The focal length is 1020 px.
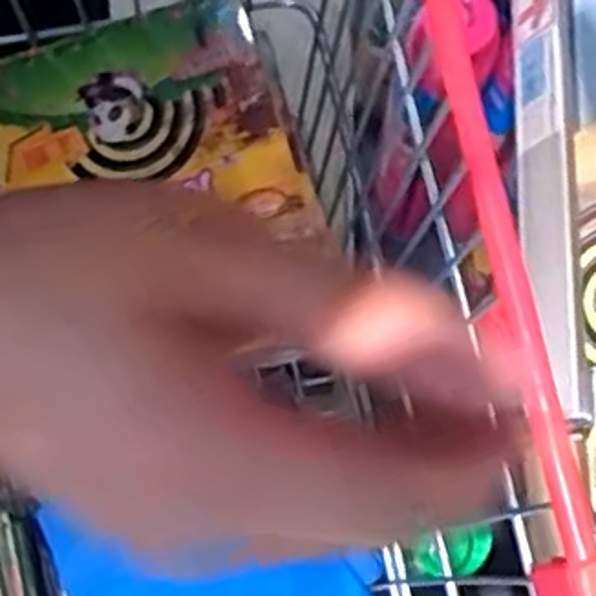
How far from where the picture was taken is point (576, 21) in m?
0.643

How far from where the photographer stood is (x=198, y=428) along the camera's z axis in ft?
0.638

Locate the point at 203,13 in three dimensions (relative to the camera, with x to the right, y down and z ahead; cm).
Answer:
(-4.7, -13.9, 52.2)

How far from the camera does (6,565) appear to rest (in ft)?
1.961

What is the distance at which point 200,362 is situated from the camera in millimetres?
199

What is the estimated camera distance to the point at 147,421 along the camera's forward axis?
193 mm

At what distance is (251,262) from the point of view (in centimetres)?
20.9

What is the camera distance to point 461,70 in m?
0.362

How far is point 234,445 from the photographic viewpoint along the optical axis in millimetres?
197

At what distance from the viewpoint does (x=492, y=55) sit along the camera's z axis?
28.47 inches
